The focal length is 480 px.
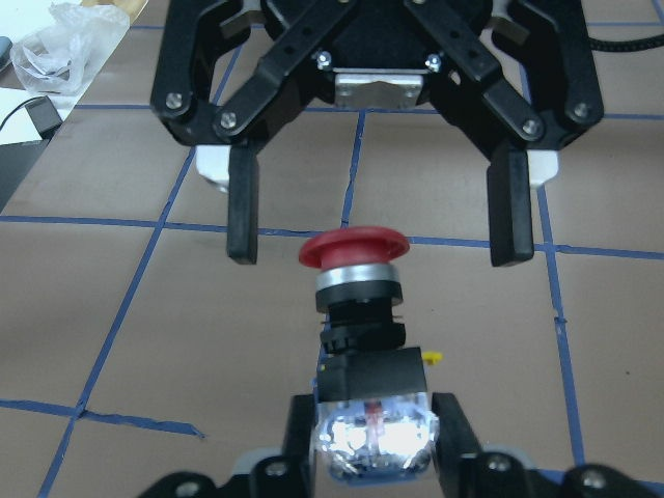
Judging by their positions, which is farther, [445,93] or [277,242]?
[277,242]

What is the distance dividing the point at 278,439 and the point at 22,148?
1.988 ft

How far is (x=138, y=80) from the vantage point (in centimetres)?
80.9

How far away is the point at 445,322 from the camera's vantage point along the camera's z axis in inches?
19.99

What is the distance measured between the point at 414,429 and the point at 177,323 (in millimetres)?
442

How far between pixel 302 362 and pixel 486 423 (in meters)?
0.186

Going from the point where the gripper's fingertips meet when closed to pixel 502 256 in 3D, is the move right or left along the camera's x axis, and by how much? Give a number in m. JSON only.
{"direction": "right", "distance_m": 0.047}

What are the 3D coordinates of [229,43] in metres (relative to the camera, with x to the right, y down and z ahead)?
(-0.040, -0.077, 0.180)

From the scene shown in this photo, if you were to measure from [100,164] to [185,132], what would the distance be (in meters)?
0.611

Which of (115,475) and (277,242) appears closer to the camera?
(115,475)

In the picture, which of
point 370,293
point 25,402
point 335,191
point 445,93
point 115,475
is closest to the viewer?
point 370,293

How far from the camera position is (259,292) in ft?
1.793

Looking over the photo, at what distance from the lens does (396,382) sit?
0.459 feet

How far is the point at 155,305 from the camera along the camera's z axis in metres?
0.546

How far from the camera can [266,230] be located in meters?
0.600

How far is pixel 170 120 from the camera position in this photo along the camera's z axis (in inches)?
6.25

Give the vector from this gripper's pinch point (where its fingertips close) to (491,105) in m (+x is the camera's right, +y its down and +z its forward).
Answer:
(0.041, -0.107, 0.003)

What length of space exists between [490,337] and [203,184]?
416mm

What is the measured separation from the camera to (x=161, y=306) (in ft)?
1.786

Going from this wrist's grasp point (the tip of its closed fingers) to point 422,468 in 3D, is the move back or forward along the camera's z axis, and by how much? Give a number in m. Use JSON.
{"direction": "back", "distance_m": 0.026}

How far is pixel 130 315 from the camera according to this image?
1.772ft

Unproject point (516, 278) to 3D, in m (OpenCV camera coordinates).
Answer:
(0.199, 0.034, 0.533)

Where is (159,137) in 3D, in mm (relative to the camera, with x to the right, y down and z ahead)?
(-265, -166, 717)

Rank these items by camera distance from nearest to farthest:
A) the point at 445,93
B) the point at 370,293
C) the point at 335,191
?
the point at 370,293 → the point at 445,93 → the point at 335,191

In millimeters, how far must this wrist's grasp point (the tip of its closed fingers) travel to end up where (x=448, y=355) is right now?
345

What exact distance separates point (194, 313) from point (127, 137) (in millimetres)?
343

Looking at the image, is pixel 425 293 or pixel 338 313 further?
pixel 425 293
